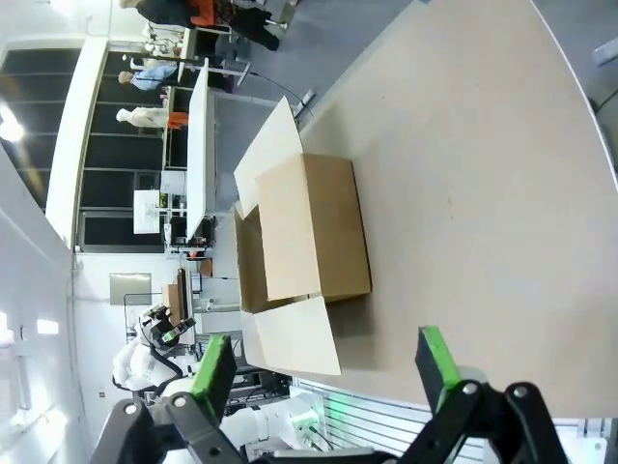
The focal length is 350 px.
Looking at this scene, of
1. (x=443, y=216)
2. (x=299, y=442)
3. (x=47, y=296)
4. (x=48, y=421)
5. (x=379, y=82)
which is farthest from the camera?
(x=47, y=296)

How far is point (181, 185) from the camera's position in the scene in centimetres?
484.1

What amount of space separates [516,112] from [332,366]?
17.62 inches

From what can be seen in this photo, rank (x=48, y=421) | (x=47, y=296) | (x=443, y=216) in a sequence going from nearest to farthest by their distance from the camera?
1. (x=443, y=216)
2. (x=48, y=421)
3. (x=47, y=296)

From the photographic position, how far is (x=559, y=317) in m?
0.296

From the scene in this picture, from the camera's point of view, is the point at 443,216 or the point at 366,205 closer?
the point at 443,216

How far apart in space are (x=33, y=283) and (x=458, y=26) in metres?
4.138

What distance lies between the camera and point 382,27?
5.909 feet

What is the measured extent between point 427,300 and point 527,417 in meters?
0.411

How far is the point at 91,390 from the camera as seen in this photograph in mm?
4291

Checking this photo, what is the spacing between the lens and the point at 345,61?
2150 millimetres

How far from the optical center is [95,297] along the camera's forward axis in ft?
15.613

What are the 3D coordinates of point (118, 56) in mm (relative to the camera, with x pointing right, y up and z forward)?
(-3569, 3410, 5206)

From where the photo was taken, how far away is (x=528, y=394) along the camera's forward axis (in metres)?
0.085

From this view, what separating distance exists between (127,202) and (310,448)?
17.737ft

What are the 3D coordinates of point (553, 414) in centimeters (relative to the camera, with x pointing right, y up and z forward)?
(27.5, -19.6, 28.7)

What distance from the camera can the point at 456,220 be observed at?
0.429m

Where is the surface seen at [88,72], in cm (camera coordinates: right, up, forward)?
(-390.3, 295.2, 478.8)

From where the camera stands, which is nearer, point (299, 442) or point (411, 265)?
point (411, 265)

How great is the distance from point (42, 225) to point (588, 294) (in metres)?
4.542

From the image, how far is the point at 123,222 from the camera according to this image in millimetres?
5179

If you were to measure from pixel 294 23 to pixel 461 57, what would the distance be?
299.1 cm
